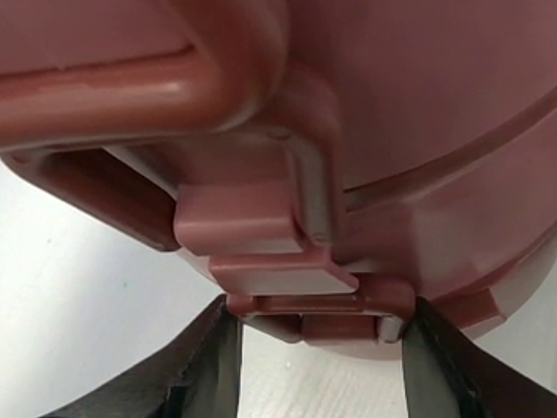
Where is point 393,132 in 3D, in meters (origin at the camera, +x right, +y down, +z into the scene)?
(0.016, -0.010, 0.084)

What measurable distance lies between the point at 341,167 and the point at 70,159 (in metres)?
0.034

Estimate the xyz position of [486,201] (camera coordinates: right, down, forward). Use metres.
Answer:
(0.038, -0.001, 0.111)

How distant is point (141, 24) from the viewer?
52 mm

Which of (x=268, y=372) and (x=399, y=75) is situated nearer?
(x=399, y=75)

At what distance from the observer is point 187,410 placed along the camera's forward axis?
86 mm

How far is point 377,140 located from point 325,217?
0.042 ft

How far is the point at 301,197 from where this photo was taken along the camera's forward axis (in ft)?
0.264

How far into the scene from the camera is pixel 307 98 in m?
0.067

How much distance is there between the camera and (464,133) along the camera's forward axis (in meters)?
0.090

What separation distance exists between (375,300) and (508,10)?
65mm

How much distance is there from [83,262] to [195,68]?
0.268 meters

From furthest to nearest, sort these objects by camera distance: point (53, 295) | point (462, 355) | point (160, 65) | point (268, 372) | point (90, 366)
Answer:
point (53, 295) → point (90, 366) → point (268, 372) → point (462, 355) → point (160, 65)

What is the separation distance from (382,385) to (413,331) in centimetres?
13.0

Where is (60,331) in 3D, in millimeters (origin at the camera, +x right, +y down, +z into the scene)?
(-100, 57, 294)

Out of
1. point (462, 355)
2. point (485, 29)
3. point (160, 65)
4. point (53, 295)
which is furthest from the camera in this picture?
point (53, 295)

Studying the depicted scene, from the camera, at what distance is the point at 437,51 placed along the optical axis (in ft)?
0.248

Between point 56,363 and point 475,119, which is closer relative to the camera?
point 475,119

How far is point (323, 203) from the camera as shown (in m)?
0.081

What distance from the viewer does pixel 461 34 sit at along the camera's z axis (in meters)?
0.075

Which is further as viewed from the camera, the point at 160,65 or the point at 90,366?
the point at 90,366

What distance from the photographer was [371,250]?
0.114 meters
